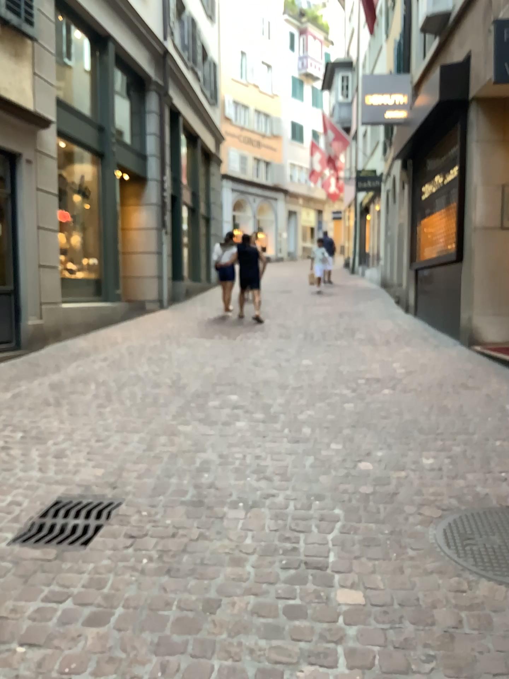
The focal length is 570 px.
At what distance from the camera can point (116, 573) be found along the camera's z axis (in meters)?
2.27

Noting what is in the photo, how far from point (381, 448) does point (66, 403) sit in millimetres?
2526

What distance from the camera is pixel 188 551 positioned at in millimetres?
2412

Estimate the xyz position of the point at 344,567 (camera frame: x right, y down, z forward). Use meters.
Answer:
(0.36, 0.93, 2.26)

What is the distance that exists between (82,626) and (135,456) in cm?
159

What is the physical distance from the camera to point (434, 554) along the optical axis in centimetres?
235

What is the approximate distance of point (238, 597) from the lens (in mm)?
2098

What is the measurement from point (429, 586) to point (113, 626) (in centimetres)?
114

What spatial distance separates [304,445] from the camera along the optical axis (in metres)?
3.64

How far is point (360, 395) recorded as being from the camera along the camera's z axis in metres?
4.78

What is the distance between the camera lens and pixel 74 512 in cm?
283

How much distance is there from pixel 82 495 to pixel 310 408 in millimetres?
1989

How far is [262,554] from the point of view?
2.37 meters

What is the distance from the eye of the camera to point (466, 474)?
314 cm

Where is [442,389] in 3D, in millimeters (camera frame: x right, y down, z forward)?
(1599, 489, 4855)

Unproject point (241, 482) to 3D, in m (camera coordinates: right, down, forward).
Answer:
(-0.07, 0.81, 3.09)

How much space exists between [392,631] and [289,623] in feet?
1.12
